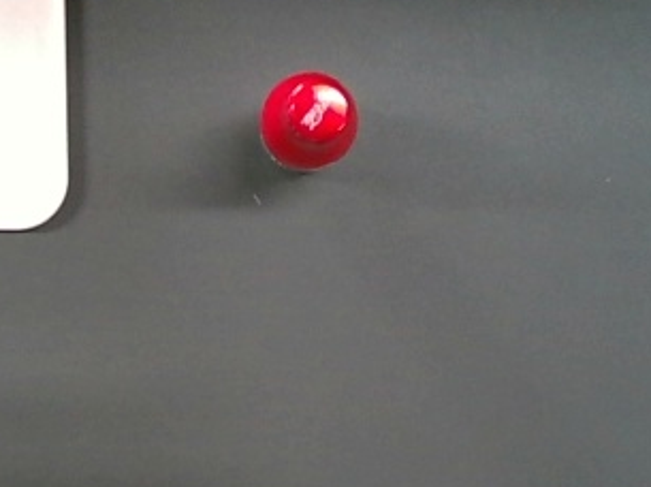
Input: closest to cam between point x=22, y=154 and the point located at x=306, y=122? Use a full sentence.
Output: Of the two, point x=22, y=154 and the point located at x=306, y=122, the one nearest the camera is the point located at x=306, y=122.
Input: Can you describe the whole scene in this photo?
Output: A shiny, round red object sits on a plain dark grey surface, seen from above. Part of a pale, flat shape with a rounded corner shows at the upper left edge. The rest of the surface looks mostly empty.
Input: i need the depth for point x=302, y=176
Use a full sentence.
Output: Measured from the camera, point x=302, y=176 is 54.1 centimeters away.
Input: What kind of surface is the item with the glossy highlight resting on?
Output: A plain dark grey surface
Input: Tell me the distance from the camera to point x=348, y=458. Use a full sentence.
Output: The distance between the lens and point x=348, y=458 is 55.5 centimeters.
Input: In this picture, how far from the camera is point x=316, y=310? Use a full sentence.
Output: Point x=316, y=310 lies at roughly 54.8 centimeters from the camera.
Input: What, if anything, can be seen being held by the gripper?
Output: Nothing visible
